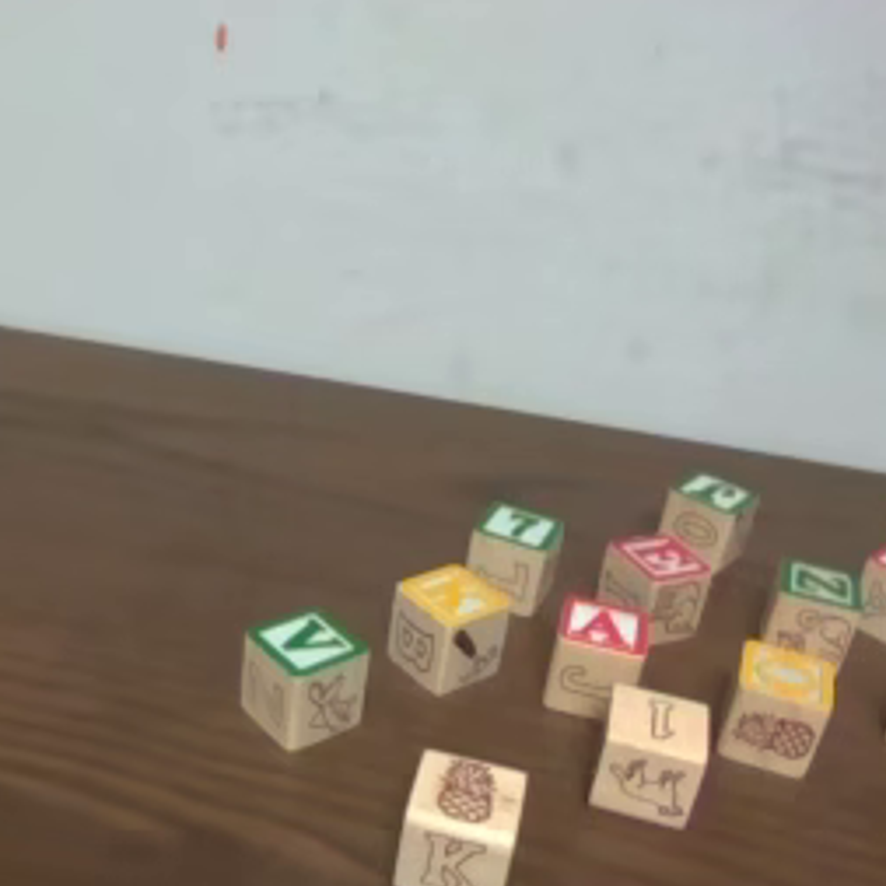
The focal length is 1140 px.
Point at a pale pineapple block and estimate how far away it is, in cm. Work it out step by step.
Position in the image: (782, 698)
Opposite edges: (761, 769), (796, 652)
Apparent size = sqrt((796 - 761)**2 + (769 - 652)**2) = 122 px
True size ~ 4.1 cm
Distance from the camera = focal length * true size / apparent size = 1140 * 4.1 / 122 = 38.3 cm
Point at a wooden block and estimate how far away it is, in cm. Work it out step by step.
Position in the image: (649, 775)
Opposite edges: (638, 818), (666, 699)
Apparent size = sqrt((666 - 638)**2 + (818 - 699)**2) = 122 px
True size ~ 3.8 cm
Distance from the camera = focal length * true size / apparent size = 1140 * 3.8 / 122 = 35.5 cm
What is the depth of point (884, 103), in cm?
51.2
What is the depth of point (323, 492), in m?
0.52
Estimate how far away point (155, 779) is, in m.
0.35
